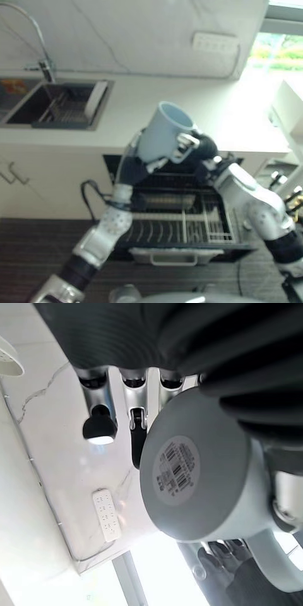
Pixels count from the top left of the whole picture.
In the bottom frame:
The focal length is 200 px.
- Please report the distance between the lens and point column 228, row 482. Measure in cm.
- That's 7.6 centimeters.
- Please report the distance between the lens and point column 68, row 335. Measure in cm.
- That's 6.9 centimeters.
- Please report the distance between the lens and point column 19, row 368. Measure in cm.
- That's 46.2 centimeters.
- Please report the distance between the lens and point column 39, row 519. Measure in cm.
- That's 45.0 centimeters.
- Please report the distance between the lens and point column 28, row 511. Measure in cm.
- That's 38.4 centimeters.
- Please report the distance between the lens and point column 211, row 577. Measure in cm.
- That's 11.7 centimeters.
